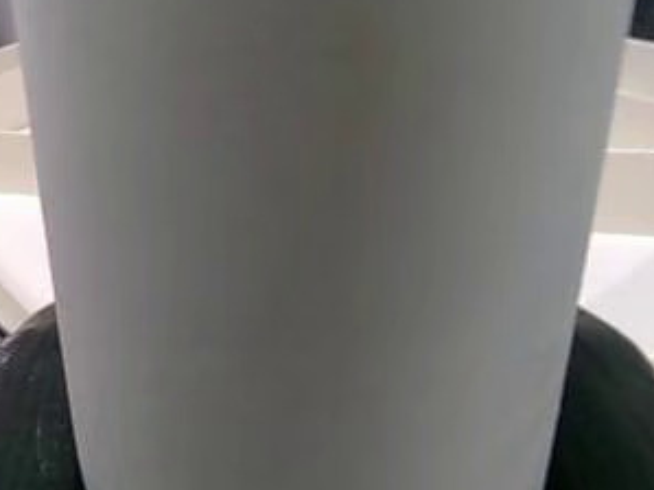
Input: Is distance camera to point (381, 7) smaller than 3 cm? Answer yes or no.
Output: no
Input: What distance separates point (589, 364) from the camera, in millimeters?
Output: 70 mm
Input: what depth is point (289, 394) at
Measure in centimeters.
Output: 5.3 cm
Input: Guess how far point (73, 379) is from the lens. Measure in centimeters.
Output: 6.0 cm
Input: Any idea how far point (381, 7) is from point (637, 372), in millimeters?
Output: 36 mm
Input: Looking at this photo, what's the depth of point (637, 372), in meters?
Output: 0.070 m
